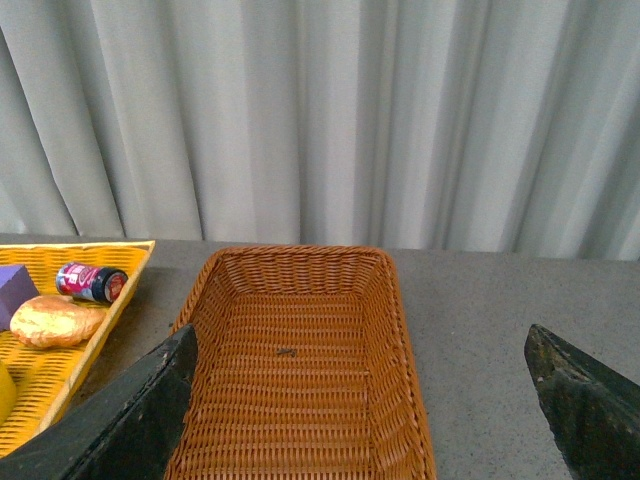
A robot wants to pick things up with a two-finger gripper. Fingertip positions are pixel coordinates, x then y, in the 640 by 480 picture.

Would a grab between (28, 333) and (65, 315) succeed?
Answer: No

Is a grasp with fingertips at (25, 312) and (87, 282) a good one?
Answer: No

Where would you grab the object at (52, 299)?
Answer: [[32, 347], [80, 304]]

